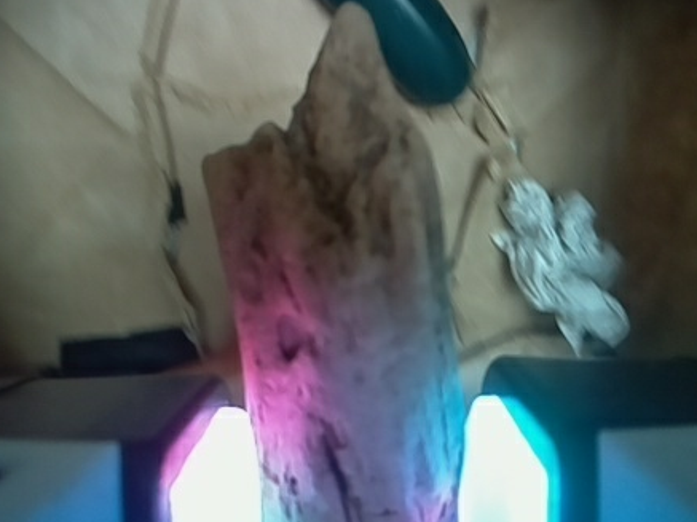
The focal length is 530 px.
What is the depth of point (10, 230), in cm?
16.6
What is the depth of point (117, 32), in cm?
15.8
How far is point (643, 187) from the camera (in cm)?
18.5
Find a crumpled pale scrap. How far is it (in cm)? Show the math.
Pixel: (563, 245)
Edges: (518, 179), (611, 346)
Span in the image = sqrt((611 - 518)^2 + (346 - 179)^2) = 191 px
Physical span: about 6.2 cm
Distance from the camera = focal length * physical span / span in the image = 530 * 6.2 / 191 = 17.2 cm
